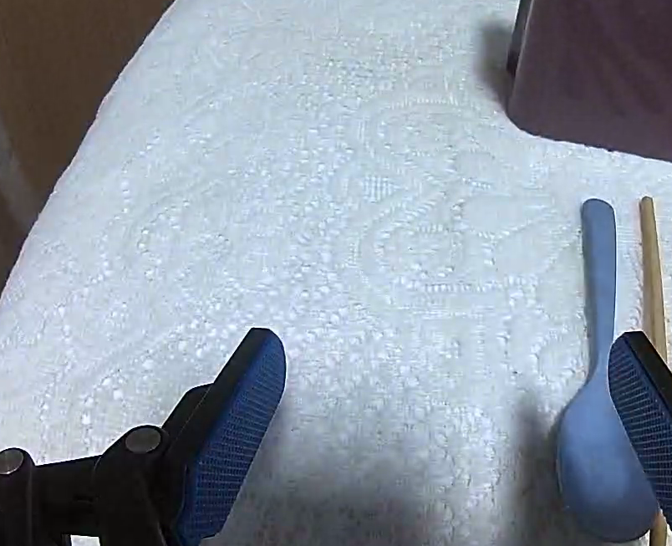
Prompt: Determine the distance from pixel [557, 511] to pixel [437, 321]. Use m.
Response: The distance is about 0.080 metres.

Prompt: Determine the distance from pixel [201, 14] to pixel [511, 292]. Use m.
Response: The distance is about 0.281 metres.

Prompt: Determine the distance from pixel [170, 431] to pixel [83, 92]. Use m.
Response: The distance is about 0.554 metres.

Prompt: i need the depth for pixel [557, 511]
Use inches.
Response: I'd say 5.5 inches.

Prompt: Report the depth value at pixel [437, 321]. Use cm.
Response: About 18.4 centimetres from the camera.

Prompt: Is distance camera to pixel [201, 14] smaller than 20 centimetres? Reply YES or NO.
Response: NO

